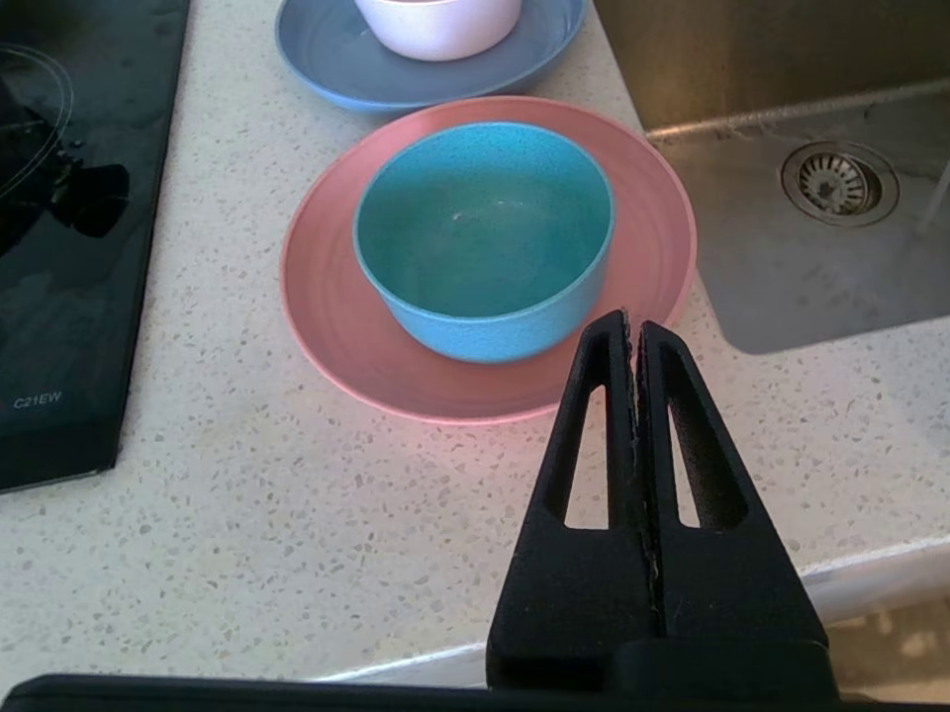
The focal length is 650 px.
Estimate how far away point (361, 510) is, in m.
0.26
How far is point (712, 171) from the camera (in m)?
0.66
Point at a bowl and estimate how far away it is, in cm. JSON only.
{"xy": [485, 214], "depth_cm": 31.8}
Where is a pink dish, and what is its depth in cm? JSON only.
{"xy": [436, 389], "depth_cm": 27.0}
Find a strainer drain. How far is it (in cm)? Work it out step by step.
Pixel: (836, 176)
Opposite edges: (783, 184), (897, 184)
Span in the image = 897 - 783 = 114 px
Real span ≈ 11.0 cm
Depth = focal length × real span / span in the image = 650 × 11.0 / 114 = 62.7 cm
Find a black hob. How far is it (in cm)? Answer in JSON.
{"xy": [53, 90], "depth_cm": 40.9}
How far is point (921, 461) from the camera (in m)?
0.28
